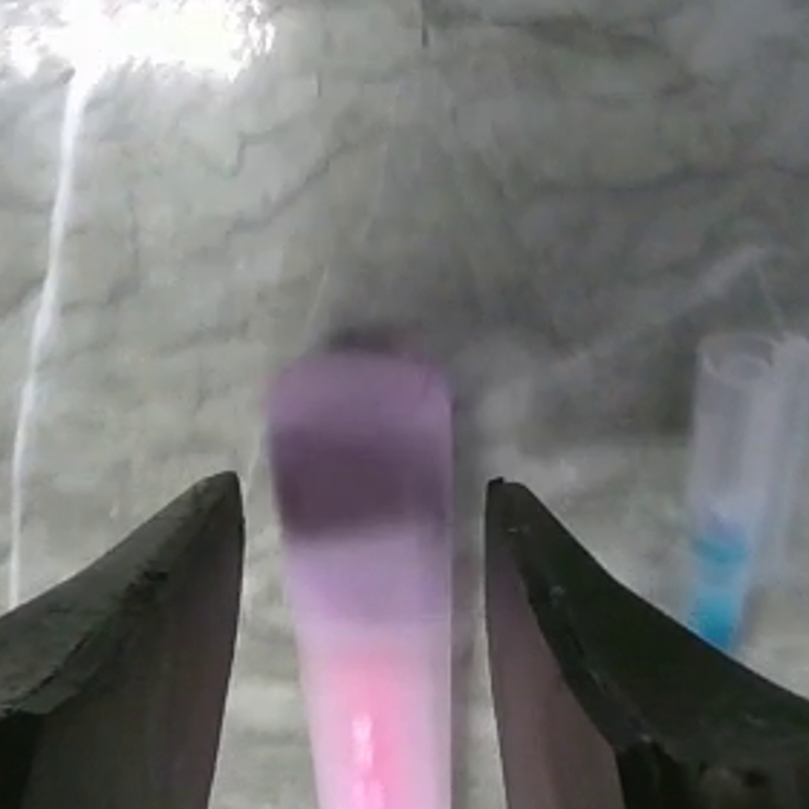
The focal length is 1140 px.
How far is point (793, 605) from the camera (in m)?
0.17
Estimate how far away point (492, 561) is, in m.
0.14
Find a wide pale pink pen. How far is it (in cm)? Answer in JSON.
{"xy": [359, 423], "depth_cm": 13.9}
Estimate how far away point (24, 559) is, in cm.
18.6
